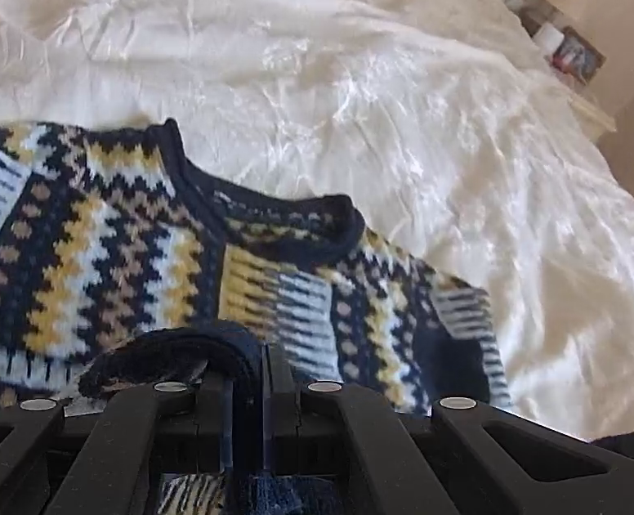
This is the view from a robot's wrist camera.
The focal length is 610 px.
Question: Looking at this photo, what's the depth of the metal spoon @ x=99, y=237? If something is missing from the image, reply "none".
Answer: none

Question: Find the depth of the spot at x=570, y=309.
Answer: Around 0.670 m.

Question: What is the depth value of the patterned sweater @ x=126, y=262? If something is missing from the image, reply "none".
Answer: Around 0.370 m.

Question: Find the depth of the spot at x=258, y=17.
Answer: Around 0.758 m.

